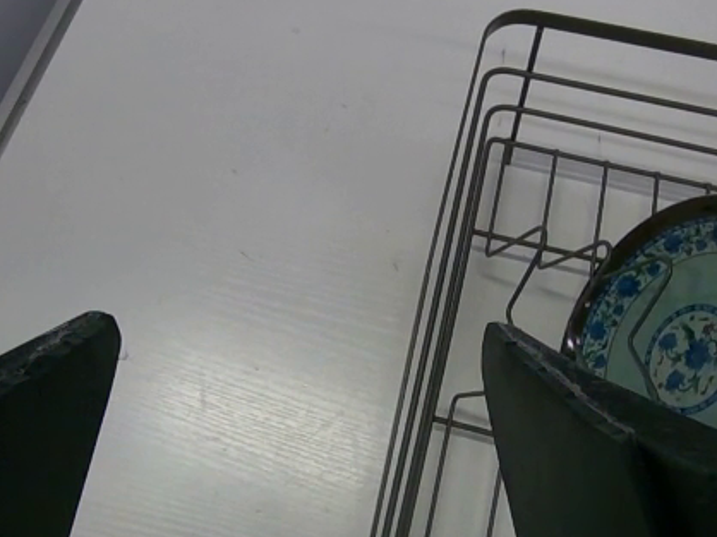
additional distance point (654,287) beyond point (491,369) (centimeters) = 20.6
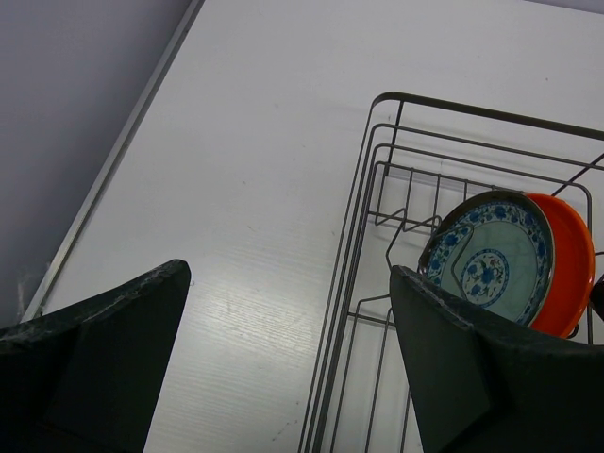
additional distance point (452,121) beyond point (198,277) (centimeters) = 7.2
